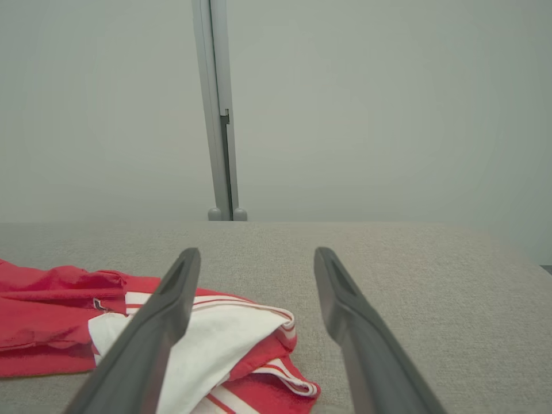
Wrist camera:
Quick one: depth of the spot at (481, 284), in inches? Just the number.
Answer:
13
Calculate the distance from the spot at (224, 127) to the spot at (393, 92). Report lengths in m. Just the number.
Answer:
0.40
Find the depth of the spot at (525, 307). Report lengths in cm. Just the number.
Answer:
30
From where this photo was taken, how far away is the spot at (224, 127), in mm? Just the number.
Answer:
724
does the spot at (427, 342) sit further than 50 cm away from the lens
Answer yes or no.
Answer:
no
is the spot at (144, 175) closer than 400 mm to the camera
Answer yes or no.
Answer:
no
